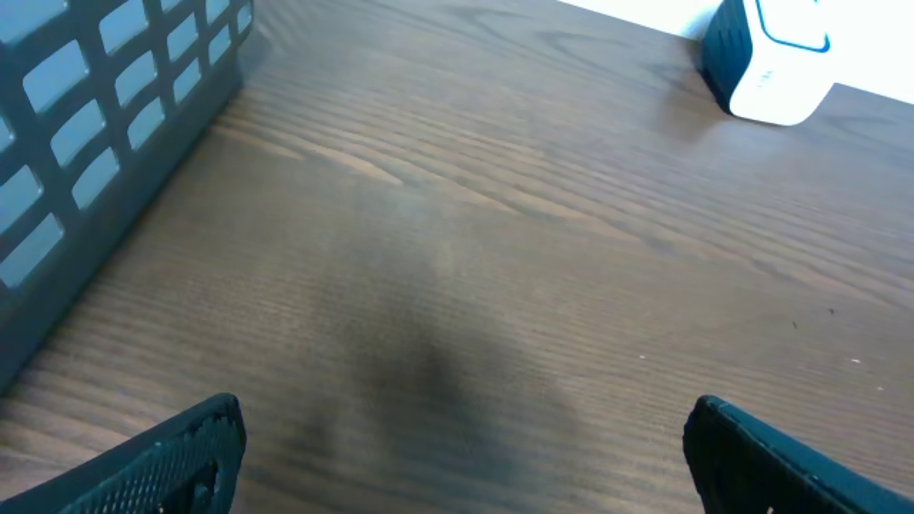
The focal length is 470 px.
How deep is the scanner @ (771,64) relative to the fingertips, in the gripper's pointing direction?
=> The gripper's remaining advance to be level with the scanner @ (771,64) is 13.8 in.
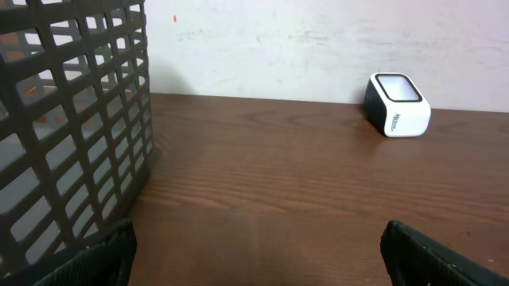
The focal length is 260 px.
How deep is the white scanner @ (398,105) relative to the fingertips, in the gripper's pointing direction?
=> The gripper's remaining advance to be level with the white scanner @ (398,105) is 14.5 in.
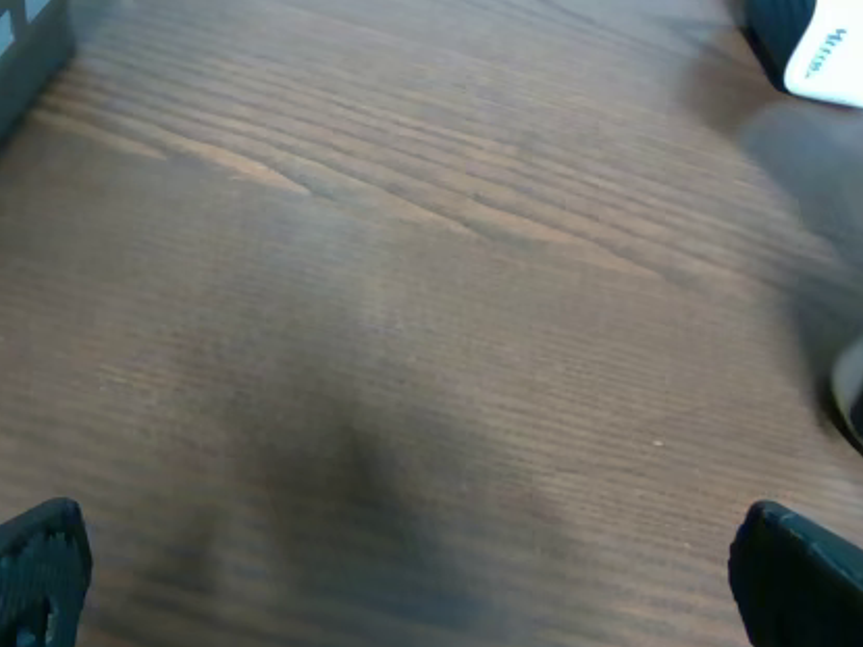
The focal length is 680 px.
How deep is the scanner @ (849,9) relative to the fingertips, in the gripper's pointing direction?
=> The gripper's remaining advance to be level with the scanner @ (849,9) is 14.2 in.
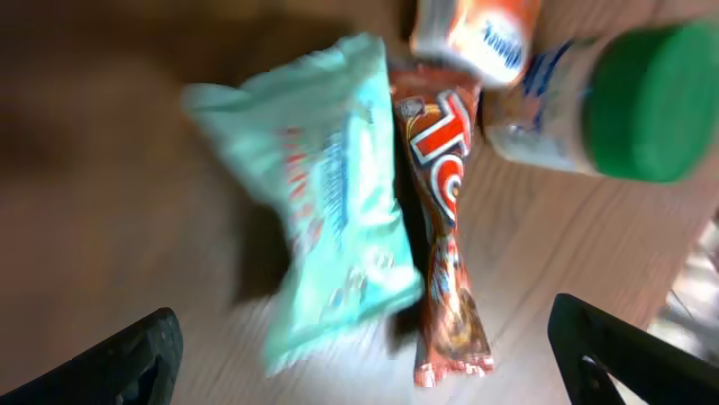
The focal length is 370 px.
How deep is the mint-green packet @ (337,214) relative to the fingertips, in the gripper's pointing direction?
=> The gripper's remaining advance to be level with the mint-green packet @ (337,214) is 2.3 in.
